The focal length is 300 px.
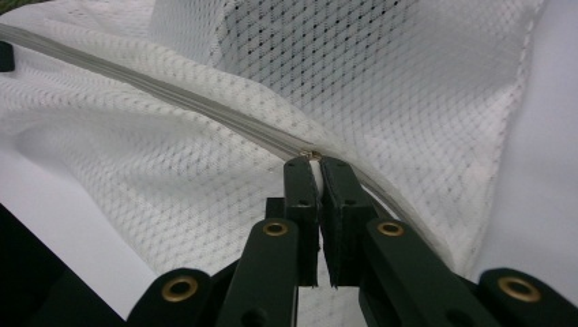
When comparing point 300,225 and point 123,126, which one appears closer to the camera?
point 300,225

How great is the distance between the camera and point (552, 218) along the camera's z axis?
148mm

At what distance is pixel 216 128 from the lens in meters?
0.138

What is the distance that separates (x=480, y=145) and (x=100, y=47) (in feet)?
0.756

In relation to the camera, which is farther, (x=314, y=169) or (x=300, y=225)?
(x=314, y=169)

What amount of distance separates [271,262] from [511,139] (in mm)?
181

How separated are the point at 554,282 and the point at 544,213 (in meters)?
0.035

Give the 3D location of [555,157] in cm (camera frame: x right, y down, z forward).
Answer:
(14.9, -0.3, 16.4)

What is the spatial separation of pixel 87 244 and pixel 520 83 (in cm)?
29.2

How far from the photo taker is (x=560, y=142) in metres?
0.169

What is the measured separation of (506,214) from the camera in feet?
0.499

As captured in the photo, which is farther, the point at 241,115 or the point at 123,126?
the point at 123,126

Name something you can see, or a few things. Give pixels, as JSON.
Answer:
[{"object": "mesh bag", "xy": [205, 177]}]

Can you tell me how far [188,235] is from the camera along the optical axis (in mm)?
156

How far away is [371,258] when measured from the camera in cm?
6.5

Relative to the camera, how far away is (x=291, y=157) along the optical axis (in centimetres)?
12.3

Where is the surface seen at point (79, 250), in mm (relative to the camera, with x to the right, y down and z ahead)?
(-127, 53, 178)

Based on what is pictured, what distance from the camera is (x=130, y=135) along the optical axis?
0.170 meters
